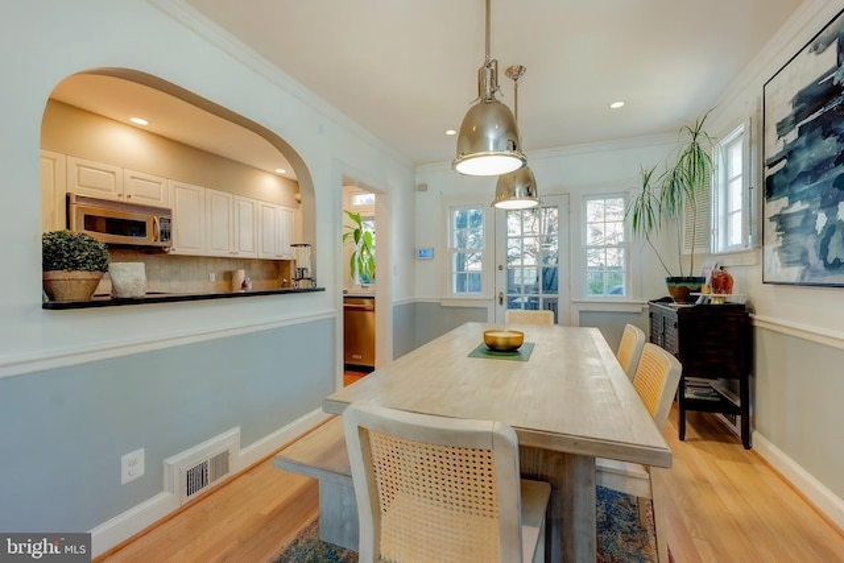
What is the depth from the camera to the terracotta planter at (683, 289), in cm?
293.8
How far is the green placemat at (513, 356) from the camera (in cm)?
192.2
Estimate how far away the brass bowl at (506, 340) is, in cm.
196.9
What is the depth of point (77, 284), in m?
1.48
